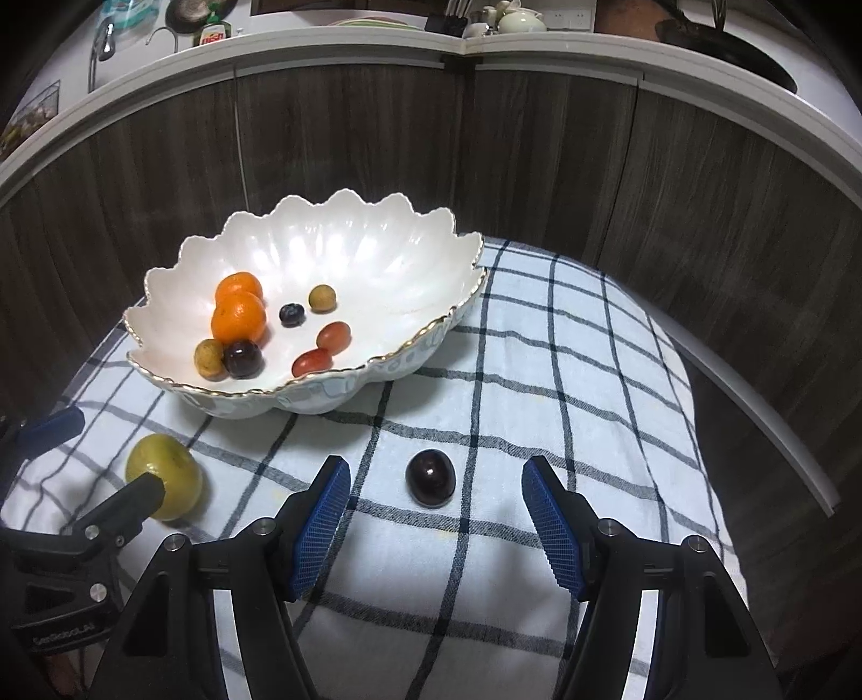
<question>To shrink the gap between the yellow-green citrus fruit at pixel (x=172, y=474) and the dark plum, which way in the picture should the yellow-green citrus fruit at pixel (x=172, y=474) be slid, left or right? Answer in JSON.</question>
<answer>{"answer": "right"}</answer>
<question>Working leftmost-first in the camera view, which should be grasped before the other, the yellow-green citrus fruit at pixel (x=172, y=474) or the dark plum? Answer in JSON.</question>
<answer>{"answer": "the yellow-green citrus fruit"}</answer>
